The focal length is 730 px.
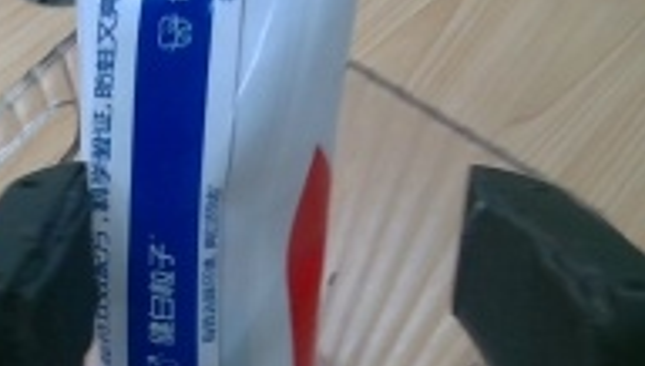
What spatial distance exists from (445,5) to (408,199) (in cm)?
18.1

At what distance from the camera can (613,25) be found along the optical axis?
1.002 ft

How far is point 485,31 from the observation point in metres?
0.296

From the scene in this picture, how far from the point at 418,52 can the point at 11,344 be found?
0.235 m

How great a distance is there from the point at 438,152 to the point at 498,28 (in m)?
0.185

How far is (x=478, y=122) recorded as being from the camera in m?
0.269

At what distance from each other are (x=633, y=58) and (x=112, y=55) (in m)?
0.249

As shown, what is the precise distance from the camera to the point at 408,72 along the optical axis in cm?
27.9

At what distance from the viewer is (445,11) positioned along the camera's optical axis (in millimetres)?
300

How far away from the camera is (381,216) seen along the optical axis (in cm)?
14.7

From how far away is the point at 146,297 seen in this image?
92 mm

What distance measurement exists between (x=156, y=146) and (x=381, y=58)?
0.196 m

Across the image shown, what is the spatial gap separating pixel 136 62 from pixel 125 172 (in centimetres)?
1.7

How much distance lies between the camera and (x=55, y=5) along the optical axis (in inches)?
11.33

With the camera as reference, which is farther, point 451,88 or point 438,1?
point 438,1

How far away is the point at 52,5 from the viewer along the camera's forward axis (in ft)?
0.944

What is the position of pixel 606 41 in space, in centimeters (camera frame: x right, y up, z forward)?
(10.8, 5.4, 29.9)

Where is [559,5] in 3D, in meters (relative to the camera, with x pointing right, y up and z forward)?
(0.093, 0.070, 0.309)

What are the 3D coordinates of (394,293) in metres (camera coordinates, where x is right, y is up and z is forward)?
(0.016, -0.025, 0.165)
